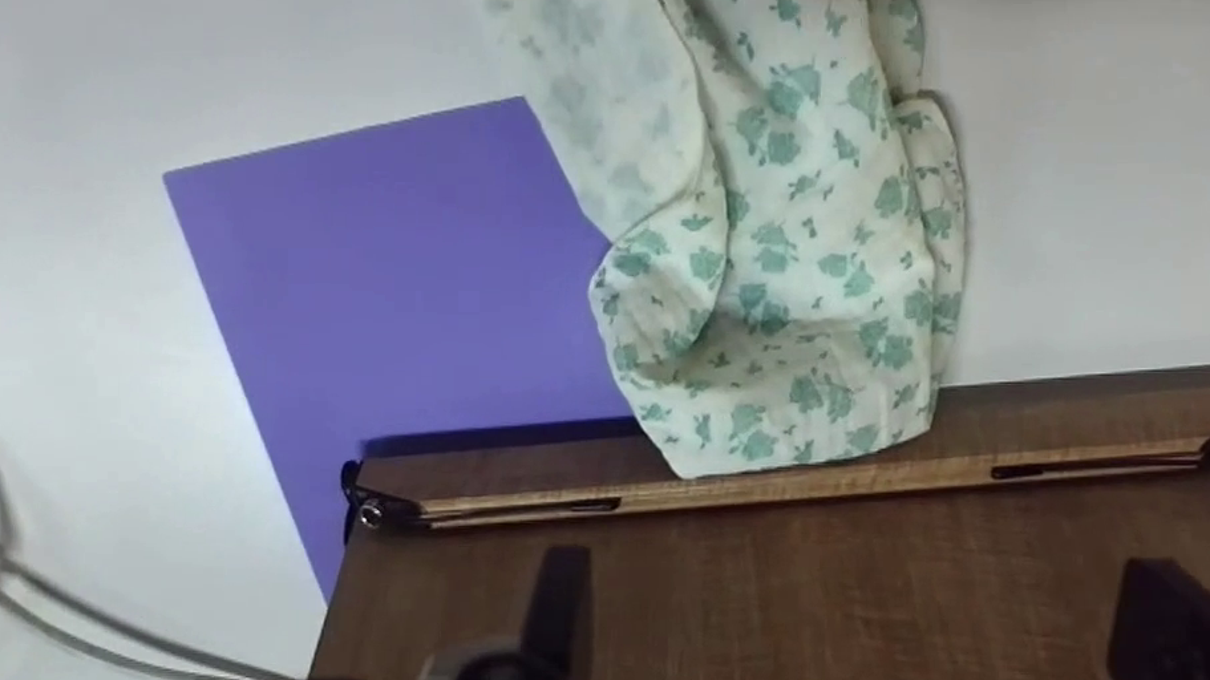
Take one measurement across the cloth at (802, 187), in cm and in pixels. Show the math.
True size ≈ 14.0 cm
Endpoints: (610, 239), (955, 147)
Apparent size = √((955 - 610)² + (239 - 147)²) = 357 px
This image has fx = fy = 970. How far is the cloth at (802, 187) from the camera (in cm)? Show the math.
Depth = focal length · true size / apparent size = 970 · 14.0 / 357 = 38.0 cm
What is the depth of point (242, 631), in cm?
49.9
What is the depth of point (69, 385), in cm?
44.7
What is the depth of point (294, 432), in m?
0.452
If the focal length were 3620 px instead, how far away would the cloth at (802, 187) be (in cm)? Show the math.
Depth = focal length · true size / apparent size = 3620 · 14.0 / 357 = 142.0 cm
